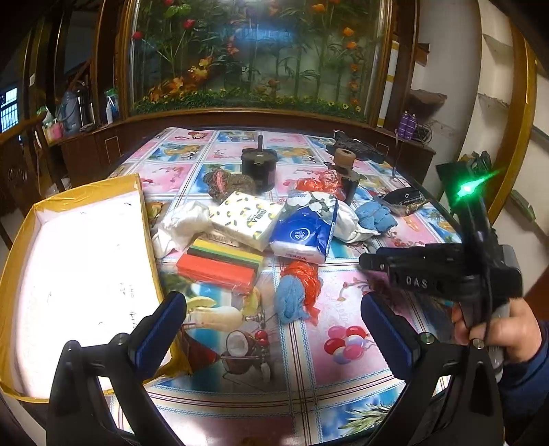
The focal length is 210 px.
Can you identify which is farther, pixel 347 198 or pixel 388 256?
pixel 347 198

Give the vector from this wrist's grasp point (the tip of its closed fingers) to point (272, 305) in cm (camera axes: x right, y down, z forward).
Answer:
(-0.1, 3.8, 6.7)

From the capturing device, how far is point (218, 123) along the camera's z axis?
1215mm

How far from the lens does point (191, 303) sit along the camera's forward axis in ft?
0.62

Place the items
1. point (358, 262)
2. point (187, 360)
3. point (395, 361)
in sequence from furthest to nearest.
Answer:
point (358, 262) → point (187, 360) → point (395, 361)

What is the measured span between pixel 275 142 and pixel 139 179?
420mm

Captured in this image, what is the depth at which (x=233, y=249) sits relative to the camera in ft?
0.73

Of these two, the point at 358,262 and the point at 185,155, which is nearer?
the point at 358,262

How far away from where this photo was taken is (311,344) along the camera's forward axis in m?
0.17

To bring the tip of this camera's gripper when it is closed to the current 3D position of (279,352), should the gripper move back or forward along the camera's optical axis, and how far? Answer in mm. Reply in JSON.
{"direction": "forward", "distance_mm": 30}

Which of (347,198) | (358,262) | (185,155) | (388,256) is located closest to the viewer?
(388,256)

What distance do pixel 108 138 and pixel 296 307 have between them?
1646 millimetres

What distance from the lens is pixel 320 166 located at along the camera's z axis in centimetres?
47.9

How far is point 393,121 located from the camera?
1.34 meters

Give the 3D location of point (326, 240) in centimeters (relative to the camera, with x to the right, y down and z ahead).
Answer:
(4.8, 0.9, 18.9)

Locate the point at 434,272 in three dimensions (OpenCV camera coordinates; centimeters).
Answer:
(11.4, 3.0, 11.7)

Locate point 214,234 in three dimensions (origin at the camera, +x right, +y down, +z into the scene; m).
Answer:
(-0.070, 0.003, 0.241)

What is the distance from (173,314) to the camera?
0.09 meters

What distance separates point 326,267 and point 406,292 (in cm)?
11.0

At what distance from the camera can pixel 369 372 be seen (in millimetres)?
146

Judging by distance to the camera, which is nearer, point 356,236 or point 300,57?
point 356,236

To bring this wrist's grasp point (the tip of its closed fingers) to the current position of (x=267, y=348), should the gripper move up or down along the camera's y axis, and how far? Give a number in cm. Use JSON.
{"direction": "down", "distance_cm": 6.7}

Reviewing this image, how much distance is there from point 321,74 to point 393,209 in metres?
1.33

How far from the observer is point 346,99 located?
1.27 metres

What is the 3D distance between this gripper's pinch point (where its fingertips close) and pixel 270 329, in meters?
0.07

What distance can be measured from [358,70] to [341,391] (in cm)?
173.2

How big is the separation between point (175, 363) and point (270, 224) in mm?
155
